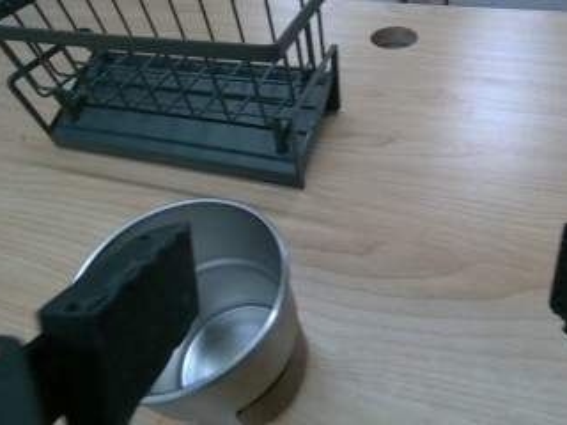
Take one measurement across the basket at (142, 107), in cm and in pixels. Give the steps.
True span: about 24.8 cm
Opposite edges: (13, 93), (339, 93)
Apparent span = 339 - 13 = 326 px
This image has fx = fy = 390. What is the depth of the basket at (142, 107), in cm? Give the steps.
Distance = focal length * true span / apparent span = 390 * 24.8 / 326 = 29.7 cm
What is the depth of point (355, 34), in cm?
41.6
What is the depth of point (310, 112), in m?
0.283
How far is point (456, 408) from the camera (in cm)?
17.7
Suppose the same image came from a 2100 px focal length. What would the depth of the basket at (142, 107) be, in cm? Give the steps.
Distance = focal length * true span / apparent span = 2100 * 24.8 / 326 = 159.8 cm
